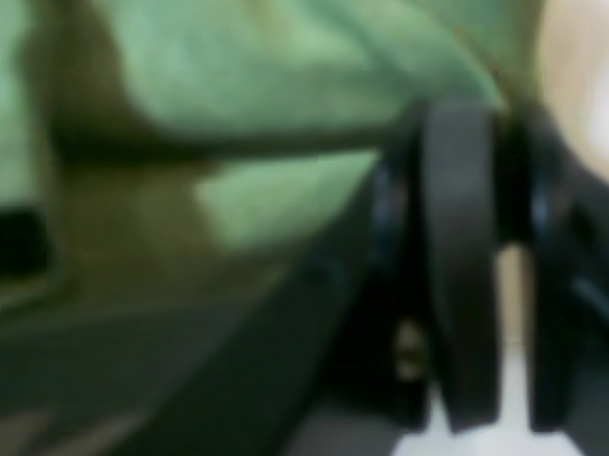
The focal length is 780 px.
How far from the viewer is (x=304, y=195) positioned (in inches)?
5.50

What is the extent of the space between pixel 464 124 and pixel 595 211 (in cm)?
2.1

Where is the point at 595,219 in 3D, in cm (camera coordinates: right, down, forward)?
(3.4, -0.1, 8.6)

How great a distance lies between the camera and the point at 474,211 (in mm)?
92

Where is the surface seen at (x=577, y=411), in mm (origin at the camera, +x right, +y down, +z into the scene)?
(35, 24, 94)

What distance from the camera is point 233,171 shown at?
14.4 centimetres

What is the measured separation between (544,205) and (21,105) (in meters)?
0.10

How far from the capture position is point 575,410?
95mm

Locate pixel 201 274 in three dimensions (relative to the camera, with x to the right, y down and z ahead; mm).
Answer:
(-17, 8, 145)

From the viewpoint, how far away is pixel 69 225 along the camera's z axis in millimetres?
150

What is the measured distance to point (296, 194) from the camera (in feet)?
0.46

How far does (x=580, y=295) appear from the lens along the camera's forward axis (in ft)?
0.28

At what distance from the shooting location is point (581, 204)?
0.09 meters

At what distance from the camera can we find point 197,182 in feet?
0.48
